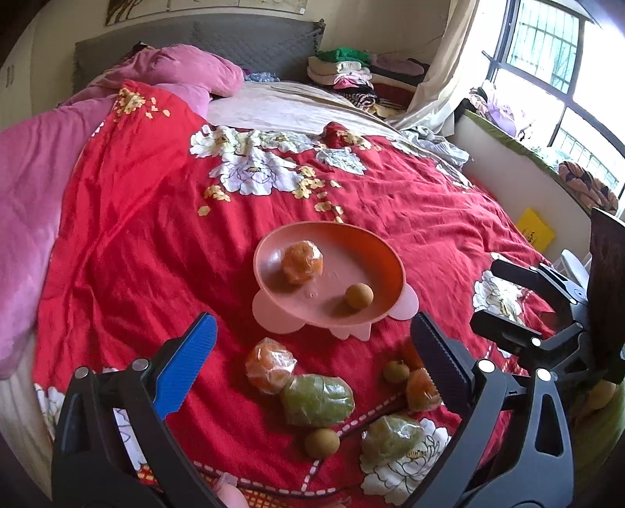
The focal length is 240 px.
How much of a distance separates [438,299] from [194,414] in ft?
0.876

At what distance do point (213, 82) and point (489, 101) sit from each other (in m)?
2.115

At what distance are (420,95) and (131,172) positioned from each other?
187.3 cm

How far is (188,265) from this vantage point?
22.3 cm

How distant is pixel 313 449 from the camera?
0.128m

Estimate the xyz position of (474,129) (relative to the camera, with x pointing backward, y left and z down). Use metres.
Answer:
(-1.416, -1.283, -0.962)

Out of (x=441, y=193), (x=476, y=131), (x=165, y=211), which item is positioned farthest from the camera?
(x=476, y=131)

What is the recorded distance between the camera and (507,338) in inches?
4.08

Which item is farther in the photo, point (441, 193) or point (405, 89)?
point (405, 89)

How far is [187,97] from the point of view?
0.439 metres

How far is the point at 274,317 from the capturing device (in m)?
0.187

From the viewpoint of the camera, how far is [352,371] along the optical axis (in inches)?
7.41

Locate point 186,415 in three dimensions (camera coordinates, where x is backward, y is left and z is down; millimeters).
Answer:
(-125, 91, 119)

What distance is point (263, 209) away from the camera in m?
0.299

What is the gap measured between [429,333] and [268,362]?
11.2 cm

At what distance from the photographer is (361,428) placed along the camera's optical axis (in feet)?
0.511

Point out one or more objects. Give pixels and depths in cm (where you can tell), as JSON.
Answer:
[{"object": "small brown longan", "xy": [320, 442], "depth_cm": 13.0}, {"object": "wrapped orange", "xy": [268, 365], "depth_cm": 15.2}, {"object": "pink blanket", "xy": [24, 188]}, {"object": "pink bowl", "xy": [274, 250], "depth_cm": 24.5}, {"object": "red flowered quilt", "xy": [129, 219], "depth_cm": 24.5}, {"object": "green wrapped fruit", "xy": [317, 399], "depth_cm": 14.4}]

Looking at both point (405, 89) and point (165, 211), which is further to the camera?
point (405, 89)
